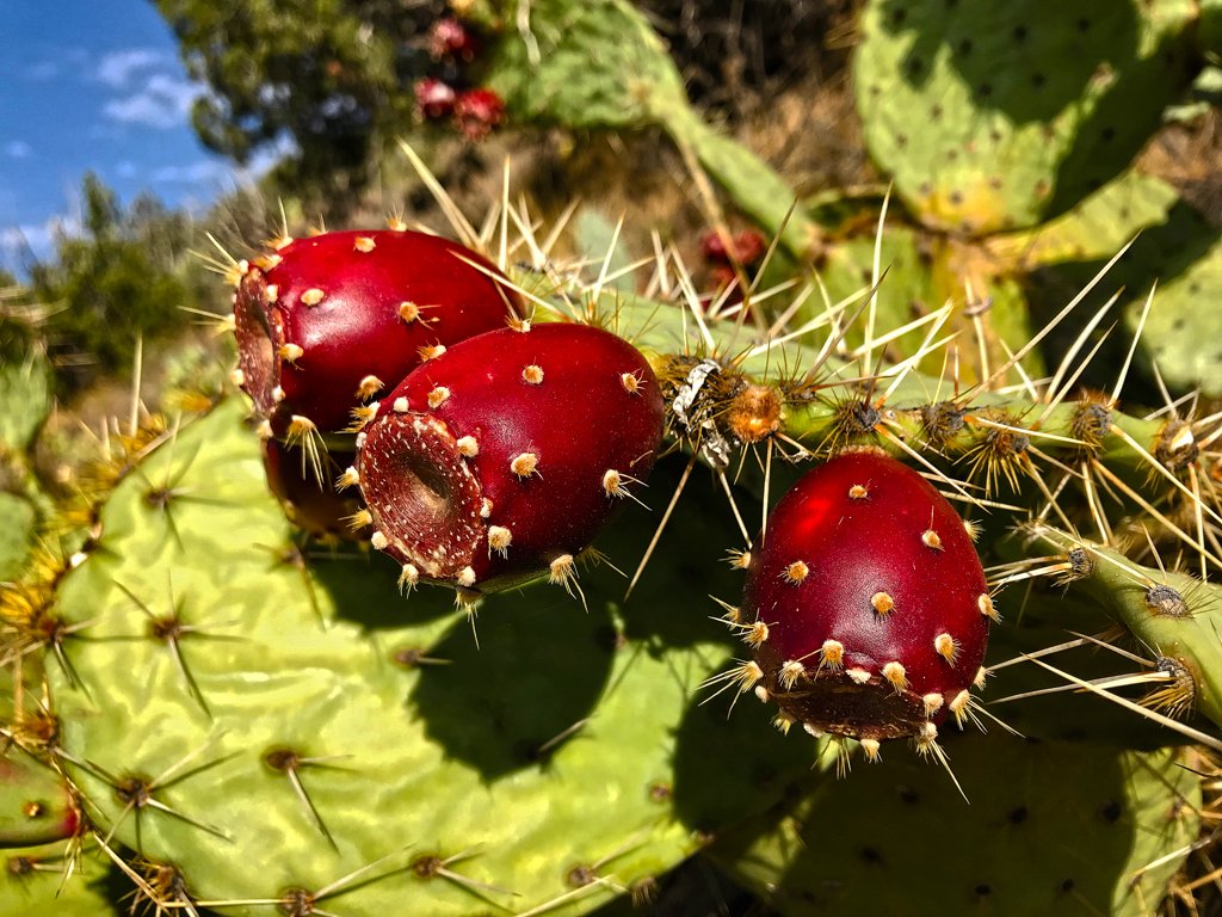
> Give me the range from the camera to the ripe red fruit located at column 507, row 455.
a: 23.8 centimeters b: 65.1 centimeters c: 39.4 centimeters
a
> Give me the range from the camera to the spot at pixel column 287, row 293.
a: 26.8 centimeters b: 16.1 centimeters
a
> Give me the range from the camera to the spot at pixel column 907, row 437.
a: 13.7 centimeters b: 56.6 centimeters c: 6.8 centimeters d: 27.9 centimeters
d
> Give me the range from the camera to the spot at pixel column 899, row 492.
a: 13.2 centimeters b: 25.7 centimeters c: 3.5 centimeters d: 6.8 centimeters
b
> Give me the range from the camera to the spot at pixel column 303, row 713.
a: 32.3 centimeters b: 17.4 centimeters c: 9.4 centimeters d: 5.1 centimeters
a
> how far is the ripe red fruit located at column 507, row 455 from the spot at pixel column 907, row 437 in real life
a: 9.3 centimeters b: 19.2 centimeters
a
